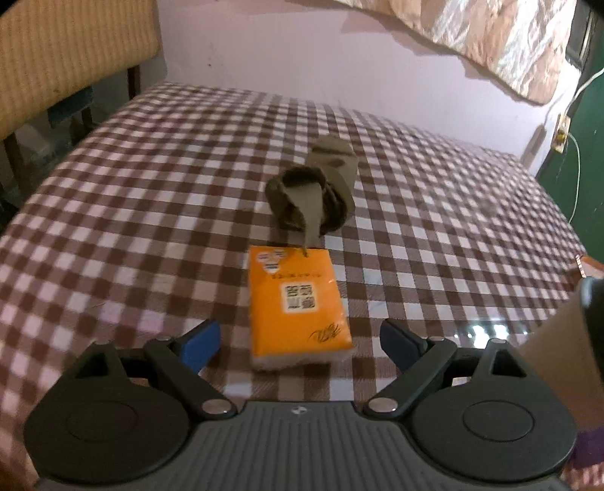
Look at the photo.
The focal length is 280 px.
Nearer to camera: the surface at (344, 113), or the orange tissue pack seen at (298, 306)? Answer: the orange tissue pack seen at (298, 306)
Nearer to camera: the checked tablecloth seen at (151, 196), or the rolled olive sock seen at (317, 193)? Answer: the rolled olive sock
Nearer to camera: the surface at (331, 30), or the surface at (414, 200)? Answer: the surface at (414, 200)
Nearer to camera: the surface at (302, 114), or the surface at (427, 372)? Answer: the surface at (427, 372)
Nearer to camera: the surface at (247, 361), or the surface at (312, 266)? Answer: the surface at (247, 361)
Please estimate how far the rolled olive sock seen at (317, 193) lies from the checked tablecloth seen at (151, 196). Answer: approx. 13.0 cm
